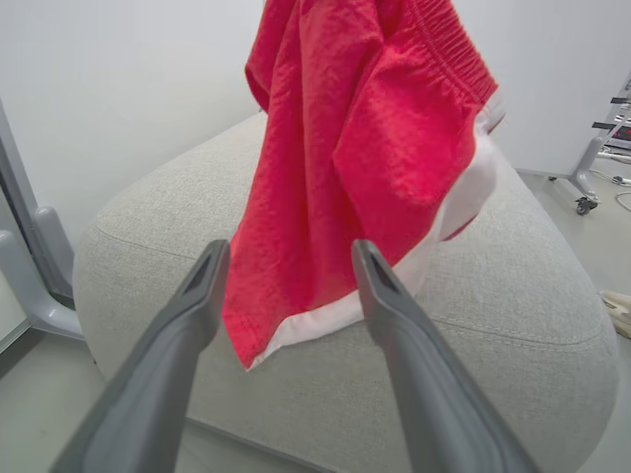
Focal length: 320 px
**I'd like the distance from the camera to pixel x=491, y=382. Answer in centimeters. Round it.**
25 centimetres.

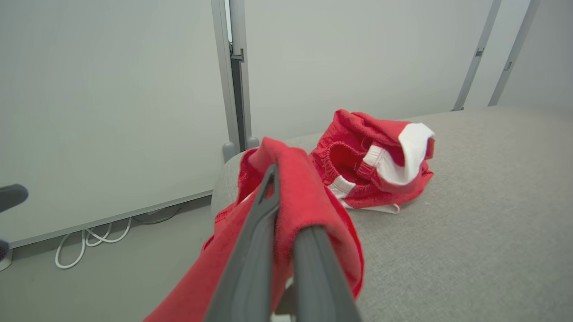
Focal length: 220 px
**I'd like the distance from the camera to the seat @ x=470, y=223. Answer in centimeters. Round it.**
24 centimetres.

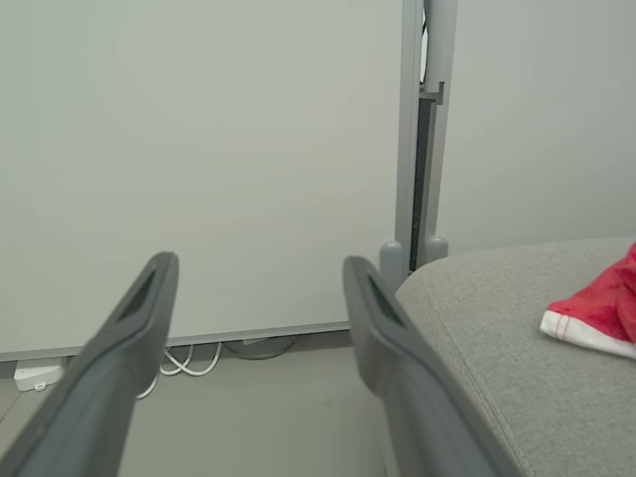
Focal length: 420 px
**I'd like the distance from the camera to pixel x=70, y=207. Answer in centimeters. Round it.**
65 centimetres.

